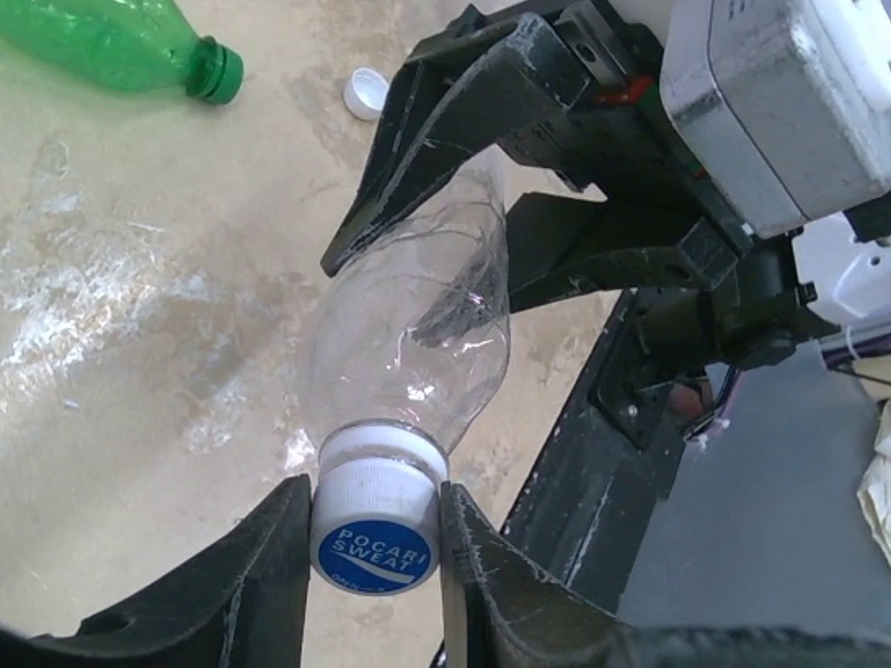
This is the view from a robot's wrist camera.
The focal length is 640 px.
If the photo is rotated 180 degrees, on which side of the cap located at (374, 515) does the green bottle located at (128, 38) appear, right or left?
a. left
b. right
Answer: b. right
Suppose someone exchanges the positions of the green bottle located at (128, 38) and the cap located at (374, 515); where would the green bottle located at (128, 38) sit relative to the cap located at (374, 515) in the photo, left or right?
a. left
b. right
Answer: b. right
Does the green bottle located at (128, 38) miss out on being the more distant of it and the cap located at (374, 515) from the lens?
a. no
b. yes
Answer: a. no
